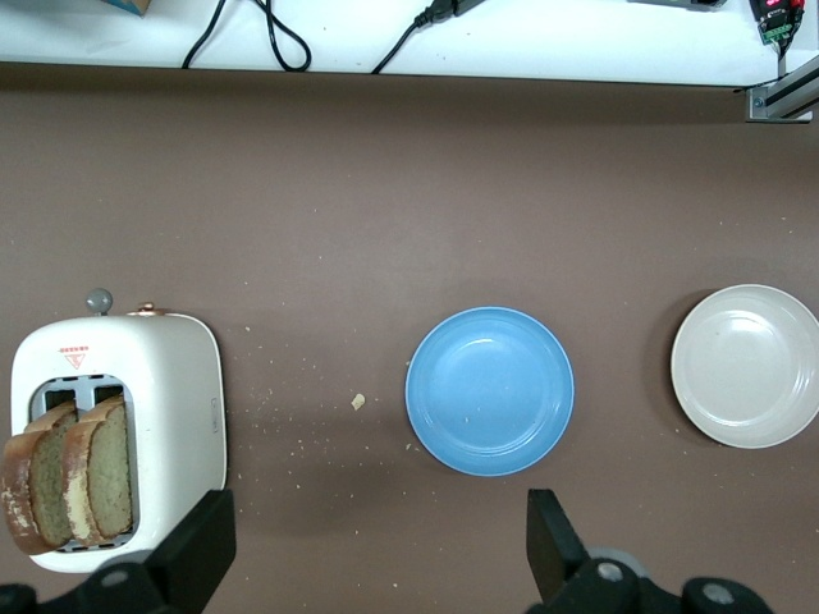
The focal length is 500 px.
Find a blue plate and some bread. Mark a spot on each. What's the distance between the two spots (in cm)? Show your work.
Blue plate: at (490, 383), depth ~ 59.5 cm
Bread: at (32, 467), depth ~ 37.0 cm
Gap in the image plane ~ 38.0 cm
Depth gap = 59.5 - 37.0 = 22.5 cm
Distance = sqrt(gap in the image plane**2 + depth gap**2) = sqrt(38.0**2 + 22.5**2) = 44.2 cm
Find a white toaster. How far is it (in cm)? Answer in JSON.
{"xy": [151, 354], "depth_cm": 43.6}
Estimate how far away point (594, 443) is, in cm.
60.5
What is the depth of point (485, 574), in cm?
59.7
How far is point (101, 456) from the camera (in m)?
0.388
